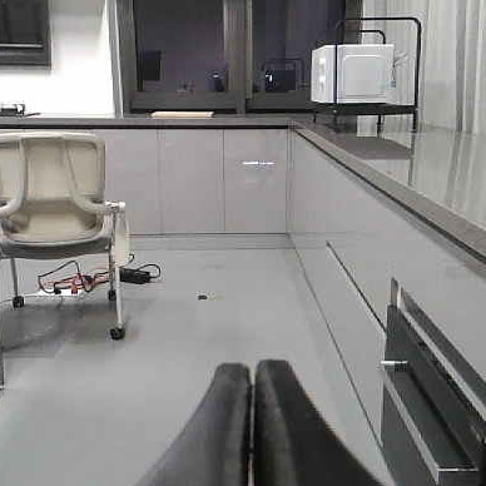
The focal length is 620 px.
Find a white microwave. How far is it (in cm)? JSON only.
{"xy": [363, 68], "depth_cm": 270.0}
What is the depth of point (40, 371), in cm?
227.7
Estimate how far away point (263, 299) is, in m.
3.014
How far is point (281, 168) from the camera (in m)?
3.850
